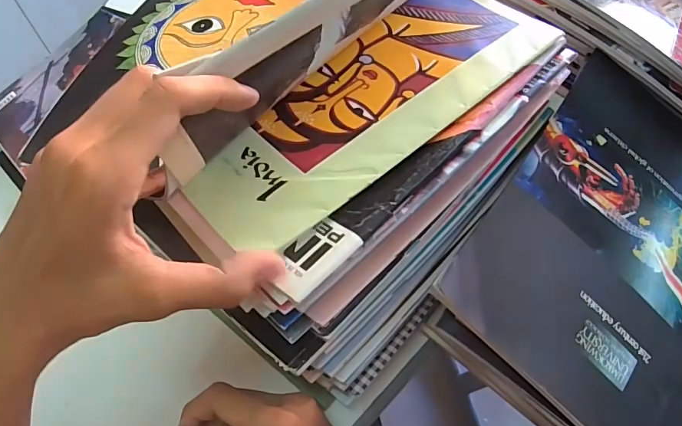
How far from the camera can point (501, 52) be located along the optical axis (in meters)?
0.293

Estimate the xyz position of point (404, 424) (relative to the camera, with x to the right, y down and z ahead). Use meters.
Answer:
(0.157, 0.465, 0.971)

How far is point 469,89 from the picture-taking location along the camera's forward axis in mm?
274

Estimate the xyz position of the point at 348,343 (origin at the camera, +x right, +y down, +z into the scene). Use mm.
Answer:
(5, 75, 264)

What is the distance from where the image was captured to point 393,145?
0.825ft

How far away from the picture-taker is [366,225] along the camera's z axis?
0.227 metres

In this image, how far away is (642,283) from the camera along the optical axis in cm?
27.9

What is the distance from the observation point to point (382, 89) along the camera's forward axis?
28.3cm

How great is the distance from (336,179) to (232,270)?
0.077m

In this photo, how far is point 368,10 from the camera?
0.244 metres

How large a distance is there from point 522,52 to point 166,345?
351mm

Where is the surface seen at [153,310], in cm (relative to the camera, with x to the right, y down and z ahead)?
(-7.7, 4.0, 18.1)

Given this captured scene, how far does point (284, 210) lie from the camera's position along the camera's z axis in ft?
0.776

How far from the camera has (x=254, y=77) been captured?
0.715 ft
